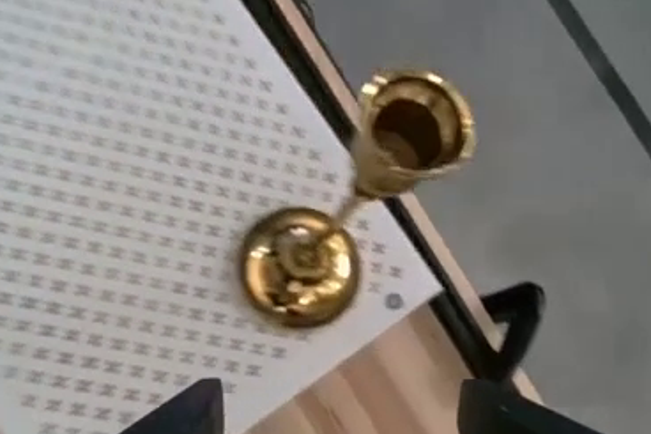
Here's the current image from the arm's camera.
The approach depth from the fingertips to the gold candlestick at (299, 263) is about 18.7 cm.
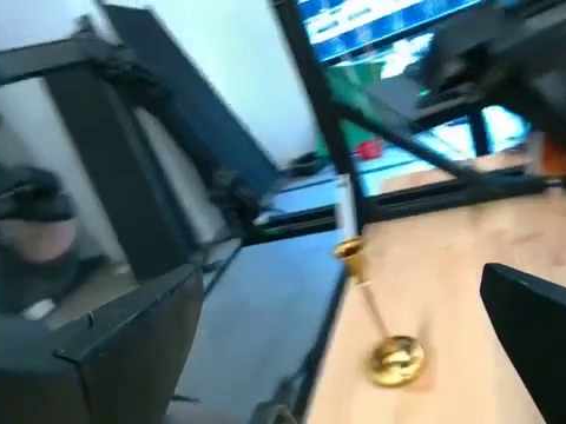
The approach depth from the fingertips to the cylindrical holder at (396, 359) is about 24.0 cm.
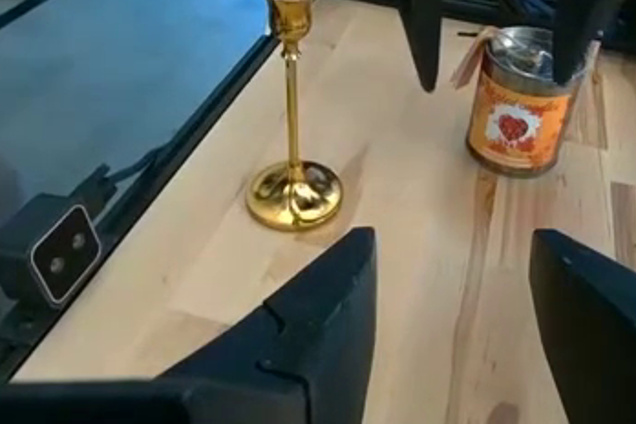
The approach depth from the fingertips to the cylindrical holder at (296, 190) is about 27.5 cm.
